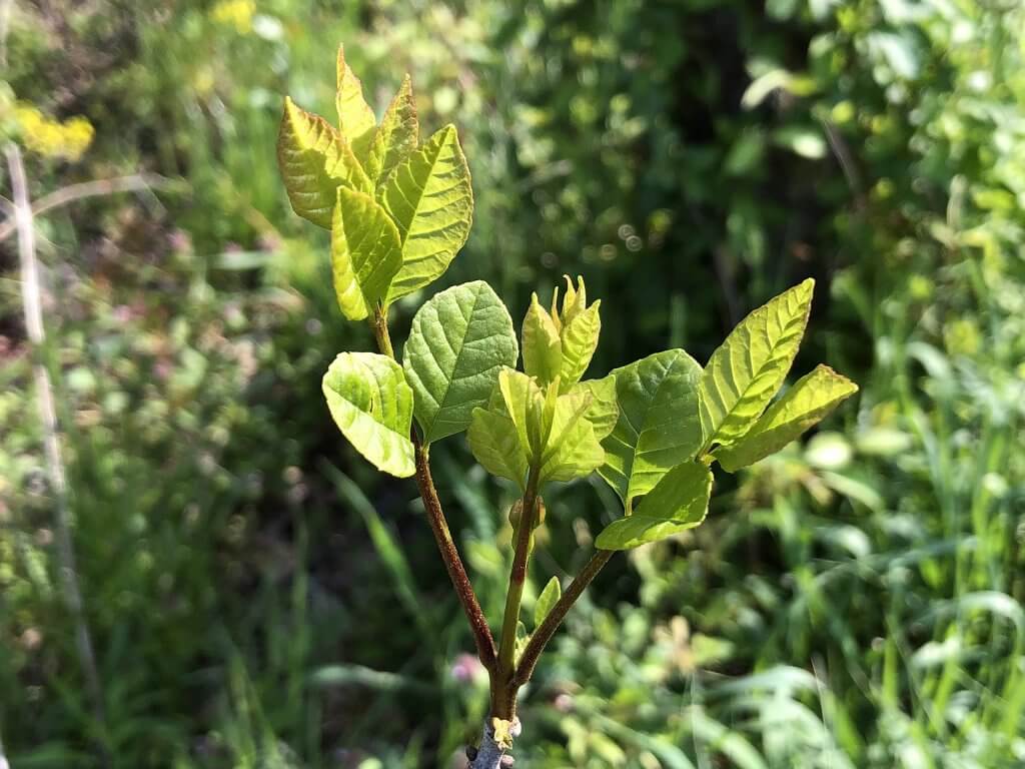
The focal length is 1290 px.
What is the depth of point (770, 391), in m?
0.34
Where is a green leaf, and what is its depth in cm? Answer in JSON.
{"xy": [429, 209], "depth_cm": 33.7}
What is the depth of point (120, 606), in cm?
86.7
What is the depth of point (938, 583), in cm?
78.8
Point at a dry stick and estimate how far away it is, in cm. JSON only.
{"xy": [51, 424], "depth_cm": 82.6}
